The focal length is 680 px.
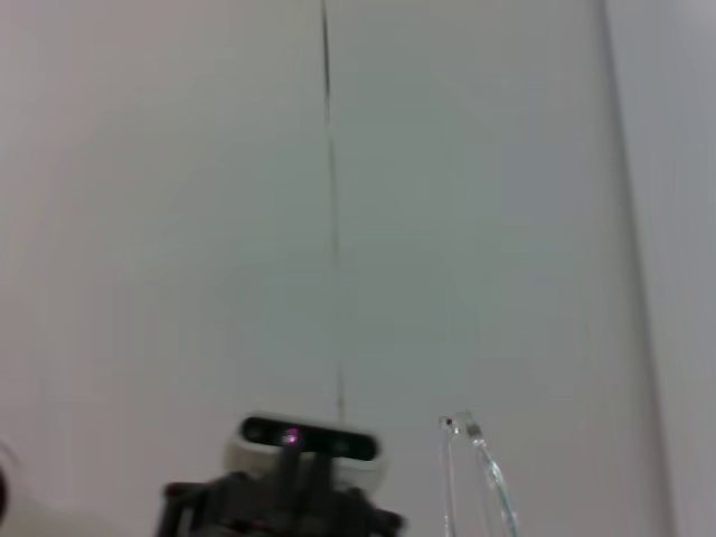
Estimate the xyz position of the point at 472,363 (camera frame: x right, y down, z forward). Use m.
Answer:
(0.121, 0.105, 0.763)

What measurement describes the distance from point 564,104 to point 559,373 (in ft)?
1.032

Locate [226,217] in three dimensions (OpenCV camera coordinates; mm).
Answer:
(-157, -60, 767)

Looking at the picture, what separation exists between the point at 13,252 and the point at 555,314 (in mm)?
604

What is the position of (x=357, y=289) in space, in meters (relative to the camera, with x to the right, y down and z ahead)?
(-0.009, 0.021, 0.765)

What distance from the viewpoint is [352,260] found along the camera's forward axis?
76.9cm

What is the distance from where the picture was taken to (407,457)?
747 mm

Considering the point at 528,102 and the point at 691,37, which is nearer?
the point at 691,37

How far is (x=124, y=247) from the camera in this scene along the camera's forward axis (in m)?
0.754

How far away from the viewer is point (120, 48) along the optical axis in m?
0.775

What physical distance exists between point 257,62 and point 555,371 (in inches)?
19.32

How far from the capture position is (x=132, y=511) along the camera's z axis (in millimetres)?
712

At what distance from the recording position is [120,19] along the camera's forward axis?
0.778m

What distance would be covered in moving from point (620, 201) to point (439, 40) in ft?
0.925

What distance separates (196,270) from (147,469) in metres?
0.218

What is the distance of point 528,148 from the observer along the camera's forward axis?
2.617ft

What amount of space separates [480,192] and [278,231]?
23.9 centimetres

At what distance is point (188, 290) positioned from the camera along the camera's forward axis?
754 mm

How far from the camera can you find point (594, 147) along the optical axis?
2.631ft
